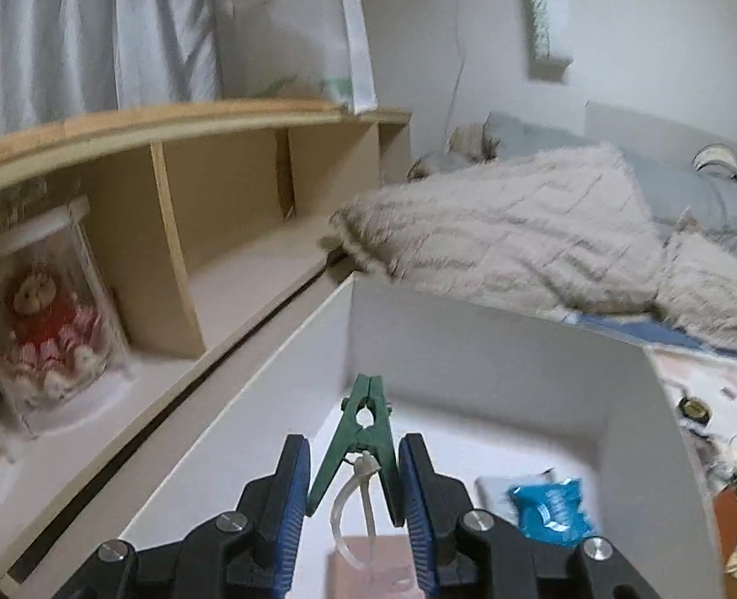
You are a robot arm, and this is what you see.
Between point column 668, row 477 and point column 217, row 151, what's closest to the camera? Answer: point column 668, row 477
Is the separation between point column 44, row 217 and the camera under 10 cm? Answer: no
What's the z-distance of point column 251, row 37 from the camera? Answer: 65.9 cm
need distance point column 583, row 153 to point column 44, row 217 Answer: 89.7 cm
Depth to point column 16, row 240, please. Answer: 23.9 cm
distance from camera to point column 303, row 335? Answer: 25.4 cm
